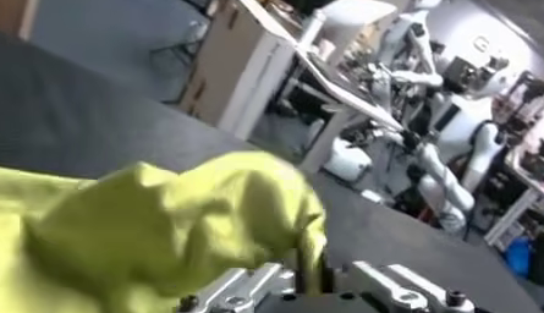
the T-shirt at <86, 241> distance to camera ... 291 mm
camera distance the spot at <243, 105> minus the spot at <235, 243> ... 1000 mm
distance the spot at <137, 77> to the T-shirt at <86, 241> ... 2887 mm
distance from camera to the spot at <137, 77> ... 2980 mm
farther from viewpoint the spot at <220, 58> vs the spot at <371, 231> ... The spot at <220, 58>
closest between the spot at <339, 39> and the spot at <97, 237> ... The spot at <97, 237>
